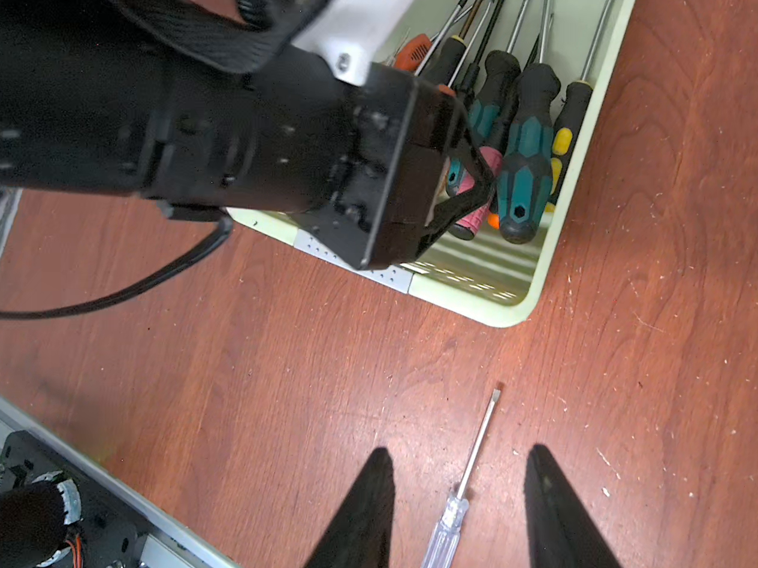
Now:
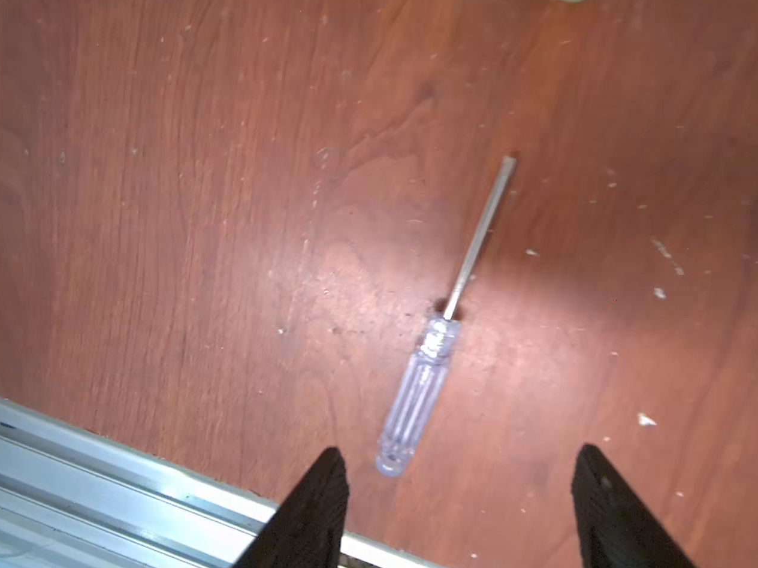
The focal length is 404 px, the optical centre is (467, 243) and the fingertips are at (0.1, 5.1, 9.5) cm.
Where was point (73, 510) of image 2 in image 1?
out of view
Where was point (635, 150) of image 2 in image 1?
[578, 387]
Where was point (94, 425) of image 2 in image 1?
[233, 553]
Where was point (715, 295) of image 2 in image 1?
[647, 498]
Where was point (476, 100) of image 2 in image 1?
[478, 350]
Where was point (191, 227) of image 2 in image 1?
[311, 419]
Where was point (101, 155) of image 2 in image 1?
[270, 371]
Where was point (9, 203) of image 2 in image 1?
[217, 396]
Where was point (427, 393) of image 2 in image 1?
[445, 556]
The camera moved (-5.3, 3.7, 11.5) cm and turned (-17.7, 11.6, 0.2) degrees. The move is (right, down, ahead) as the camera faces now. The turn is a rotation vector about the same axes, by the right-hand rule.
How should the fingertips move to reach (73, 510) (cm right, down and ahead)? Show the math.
Same point in image 1: out of view, so can't triangulate
Depth by eye ≈ 21.9 cm
Right of the camera ≈ -21.4 cm
Down from the camera ≈ 13.6 cm
From the fingertips = (right, down, depth) - fingertips = (-21.4, 13.6, 21.9) - (0.1, 5.1, 9.5) = (-21.5, 8.5, 12.4) cm
If I closed now, would that point be between the fingertips? no
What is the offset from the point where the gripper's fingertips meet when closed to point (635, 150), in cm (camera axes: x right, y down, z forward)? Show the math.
Same point in image 1: (578, 387)
Lens distortion: small
Without the rotation = (578, 387) rotated by (17.7, -11.6, -0.2) degrees = (490, 254)
Shift in x = 490 - 635 = -145 px
Pixels from centre = 490 - 467 = 23 px
Depth = (focal length × move right - pixels from centre × move ahead) / shift = (404 × (-5.3) - 23 × 11.5) / (-145) = (-2141.2 - 264.5) / (-145) = -2405.7 / (-145) = 16.6 cm
Right of the camera ≈ 6.9 cm
Down from the camera ≈ -3.6 cm
From the fingertips = (right, down, depth) - fingertips = (6.9, -3.6, 16.6) - (0.1, 5.1, 9.5) = (6.8, -8.7, 7.1) cm
If I closed now, would that point be between the fingertips? no
